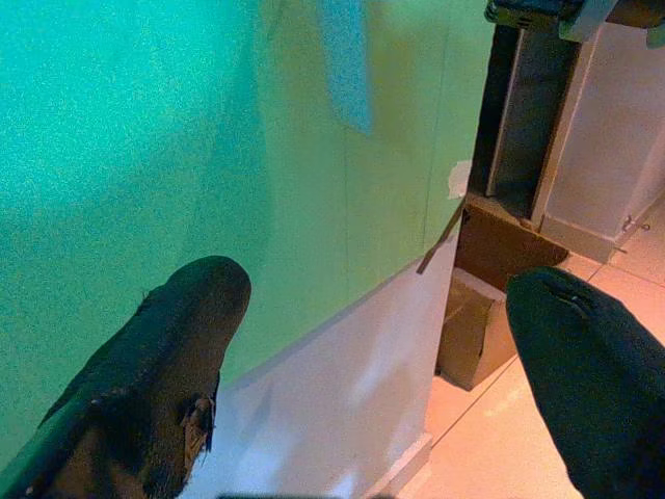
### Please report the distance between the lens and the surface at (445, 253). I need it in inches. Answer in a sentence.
The distance between the lens and the surface at (445, 253) is 22 in.

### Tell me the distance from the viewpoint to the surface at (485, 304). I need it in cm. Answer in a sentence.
The camera sees the surface at (485, 304) at a depth of 83 cm.

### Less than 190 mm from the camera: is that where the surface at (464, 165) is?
No.

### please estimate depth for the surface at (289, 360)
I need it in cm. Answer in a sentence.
Measured from the camera, the surface at (289, 360) is 40 cm away.

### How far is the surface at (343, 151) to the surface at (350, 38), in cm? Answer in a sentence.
The real-world distance between the surface at (343, 151) and the surface at (350, 38) is approximately 8 cm.

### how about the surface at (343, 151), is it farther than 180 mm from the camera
Yes.

